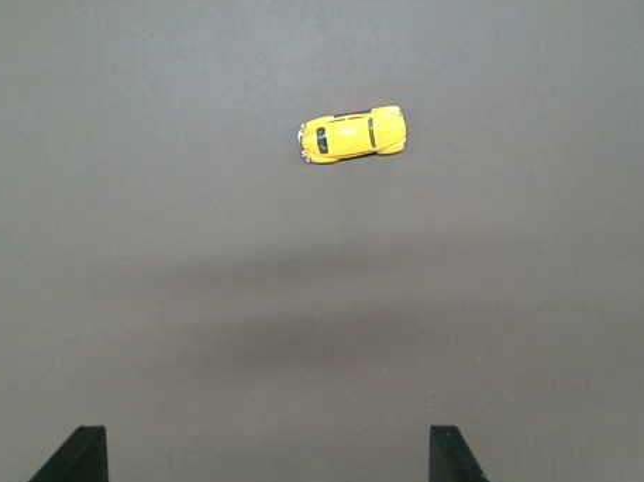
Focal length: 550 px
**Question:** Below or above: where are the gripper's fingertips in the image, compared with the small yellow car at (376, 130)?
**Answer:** The gripper's fingertips appear below the small yellow car at (376, 130) in the image.

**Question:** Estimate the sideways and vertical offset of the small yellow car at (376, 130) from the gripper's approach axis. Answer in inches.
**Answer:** Shift 3.2 in to the right and 4.9 in up.

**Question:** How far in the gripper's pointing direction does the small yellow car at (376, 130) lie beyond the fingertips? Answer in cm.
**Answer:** Around 39.8 cm to go.

